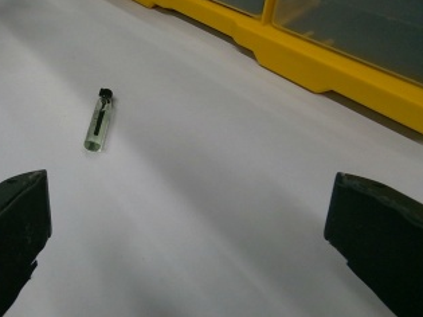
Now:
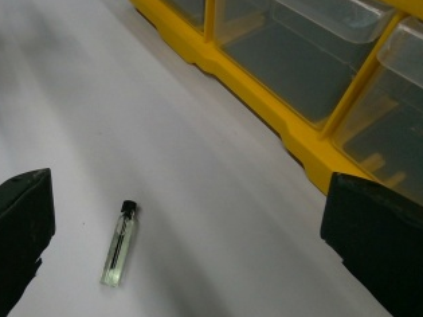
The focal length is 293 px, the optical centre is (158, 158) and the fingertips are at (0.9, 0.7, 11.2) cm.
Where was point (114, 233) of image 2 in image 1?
[94, 111]
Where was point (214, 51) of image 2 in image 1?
out of view
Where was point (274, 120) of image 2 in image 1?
[224, 23]
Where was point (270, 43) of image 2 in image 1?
out of view
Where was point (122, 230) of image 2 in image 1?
[102, 108]
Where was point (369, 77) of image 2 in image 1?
out of view
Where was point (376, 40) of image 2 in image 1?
out of view
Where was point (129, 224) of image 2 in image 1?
[108, 106]
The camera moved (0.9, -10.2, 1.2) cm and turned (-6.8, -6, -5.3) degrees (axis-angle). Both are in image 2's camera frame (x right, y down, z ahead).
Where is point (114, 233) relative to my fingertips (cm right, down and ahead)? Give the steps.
Match in image 1: (94, 111)
Lens distortion: small
Corrected for the turn = (94, 111) rotated by (6.8, 6, 5.3) degrees = (130, 71)
Disparity in y = 71 − 233 = -162 px
Pixels from centre = 71 − 158 = -87 px
Depth = (focal length × move down − pixels from centre × move ahead) ÷ disparity = (293 × (-10.2) − (-87) × 1.2) ÷ (-162) = (-2988.6 − (-104.4)) ÷ (-162) = -2884.2 ÷ (-162) = 17.8 cm
Right of the camera = (x − centre x) × depth ÷ focal length = (114 − 158) × 17.8 ÷ 293 = -2.7 cm
Down from the camera = (y − centre y) × depth ÷ focal length = (233 − 158) × 17.8 ÷ 293 = 4.6 cm
From the fingertips = (right, down, depth) − fingertips = (-2.7, 4.6, 17.8) − (0.9, 0.7, 11.2) = (-3.6, 3.9, 6.6) cm
If I closed now, would that point be between the fingertips? no
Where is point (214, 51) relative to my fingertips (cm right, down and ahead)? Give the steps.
Match in image 1: out of view, so can't triangulate
Depth ≈ 23.5 cm
Right of the camera = (x − centre x) × depth ÷ focal length = (214 − 158) × 23.5 ÷ 293 = 4.5 cm
Down from the camera = (y − centre y) × depth ÷ focal length = (51 − 158) × 23.5 ÷ 293 = -8.6 cm
From the fingertips = (right, down, depth) − fingertips = (4.5, -8.6, 23.5) − (0.9, 0.7, 11.2) = (3.6, -9.3, 12.3) cm
If I closed now, would that point be between the fingertips? no
